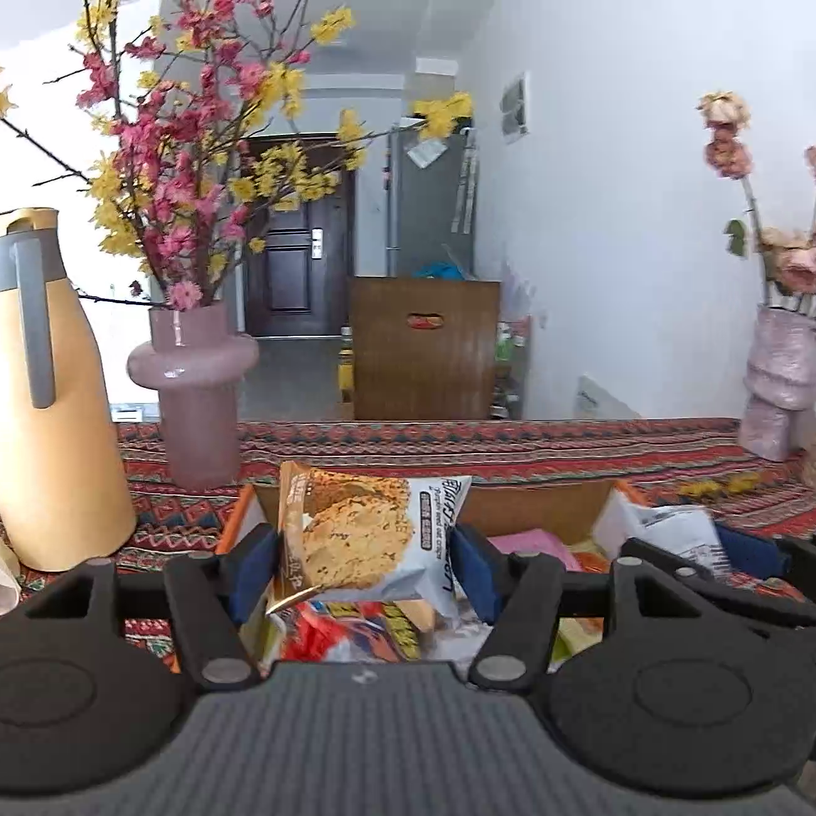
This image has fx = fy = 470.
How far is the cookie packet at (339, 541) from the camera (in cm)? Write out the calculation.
Real span ≈ 5.1 cm
Opposite edges: (281, 537), (446, 551)
Span in pixels = √((446 − 281)² + (551 − 537)²) = 166 px
Depth = focal length × real span ÷ span in pixels = 470 × 5.1 ÷ 166 = 14.4 cm
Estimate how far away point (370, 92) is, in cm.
365.8
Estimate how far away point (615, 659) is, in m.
0.06
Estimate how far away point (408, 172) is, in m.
2.73
